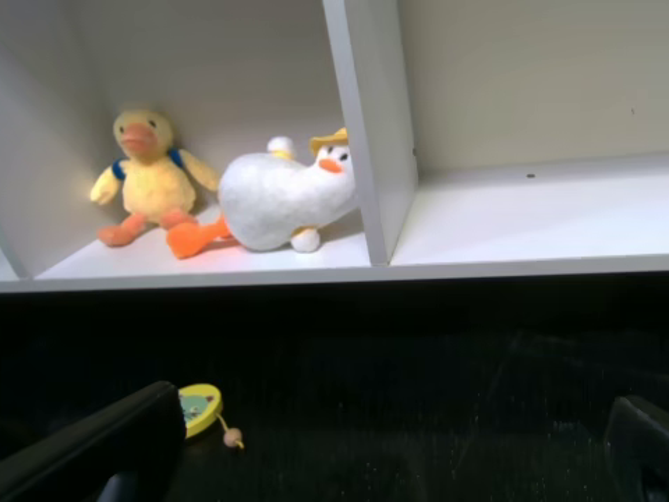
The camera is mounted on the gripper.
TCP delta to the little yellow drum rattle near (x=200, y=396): Left by 155mm, down by 183mm, forward by 175mm.
